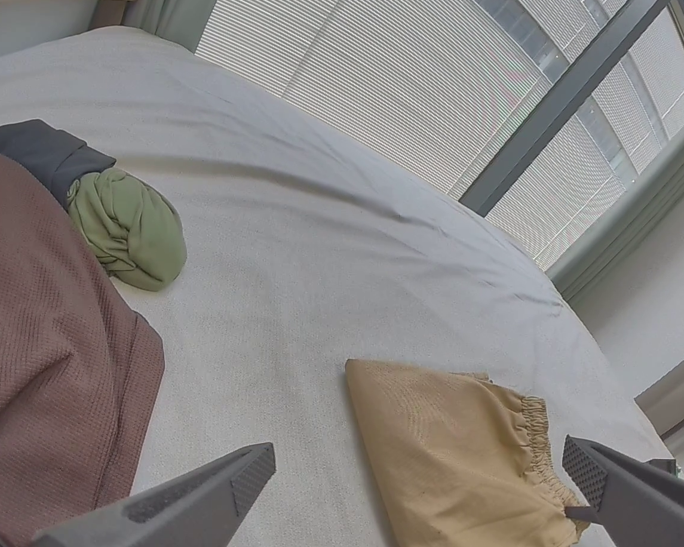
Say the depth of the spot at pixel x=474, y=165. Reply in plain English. The distance from the camera to the spot at pixel x=474, y=165 is 1359 millimeters.
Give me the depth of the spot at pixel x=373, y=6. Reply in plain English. Looking through the camera, the spot at pixel x=373, y=6 is about 917 millimeters away.
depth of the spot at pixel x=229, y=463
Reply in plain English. The z-distance from the camera to the spot at pixel x=229, y=463 is 76 millimeters.
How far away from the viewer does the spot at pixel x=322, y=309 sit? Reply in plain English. The spot at pixel x=322, y=309 appears at a camera distance of 347 millimeters.
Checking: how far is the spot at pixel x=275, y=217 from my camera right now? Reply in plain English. From where the picture was taken, the spot at pixel x=275, y=217 is about 428 millimeters away.
